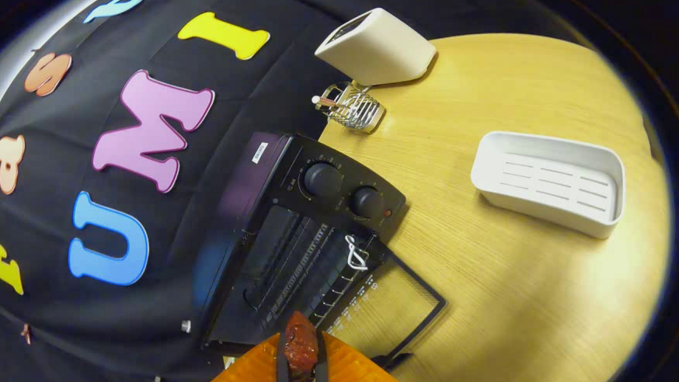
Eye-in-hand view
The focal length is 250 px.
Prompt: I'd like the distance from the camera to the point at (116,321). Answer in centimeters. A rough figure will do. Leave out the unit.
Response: 52

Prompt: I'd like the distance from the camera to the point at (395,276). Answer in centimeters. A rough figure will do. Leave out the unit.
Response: 30

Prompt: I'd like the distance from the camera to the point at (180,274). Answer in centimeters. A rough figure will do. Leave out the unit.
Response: 66

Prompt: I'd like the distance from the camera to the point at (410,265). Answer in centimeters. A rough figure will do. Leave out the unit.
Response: 29

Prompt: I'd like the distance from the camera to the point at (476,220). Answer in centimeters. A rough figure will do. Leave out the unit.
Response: 25

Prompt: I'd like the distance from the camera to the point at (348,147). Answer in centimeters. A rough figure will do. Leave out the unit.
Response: 54

